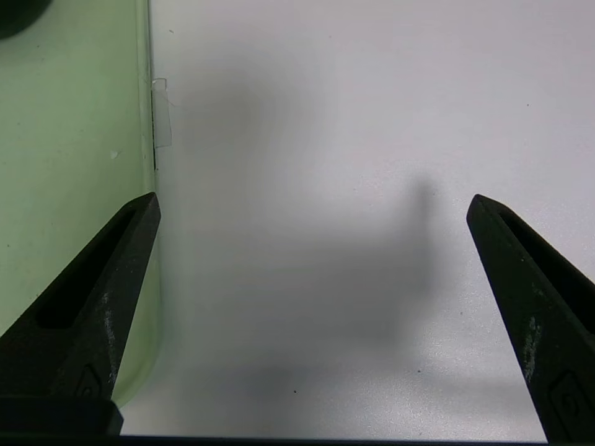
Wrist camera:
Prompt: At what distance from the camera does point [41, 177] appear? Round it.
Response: 7 in

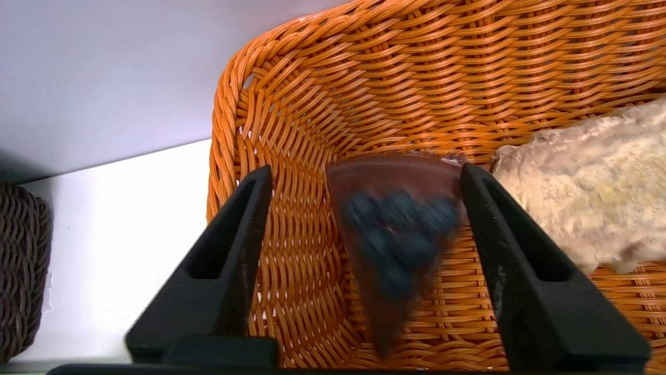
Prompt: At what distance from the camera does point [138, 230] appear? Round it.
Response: 12 in

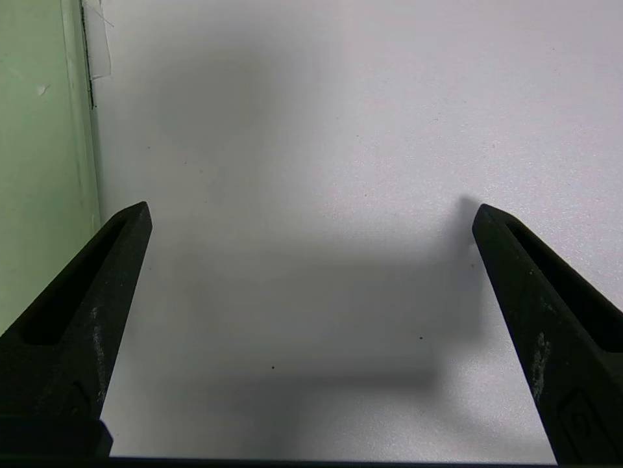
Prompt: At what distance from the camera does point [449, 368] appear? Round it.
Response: 5 in

